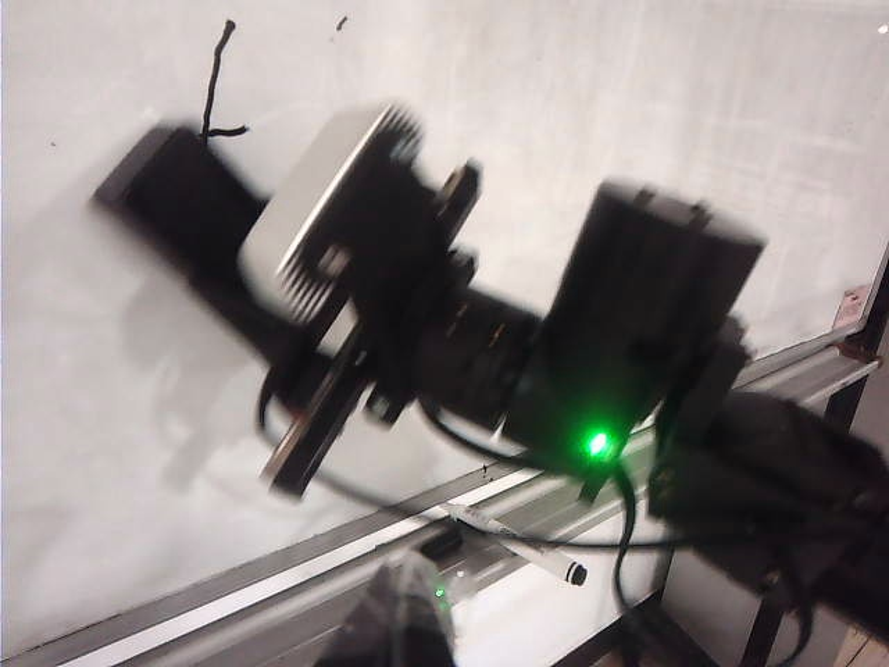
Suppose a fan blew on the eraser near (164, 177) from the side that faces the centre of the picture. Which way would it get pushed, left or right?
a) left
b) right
a

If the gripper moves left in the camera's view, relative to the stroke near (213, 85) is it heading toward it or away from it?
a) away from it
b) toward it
b

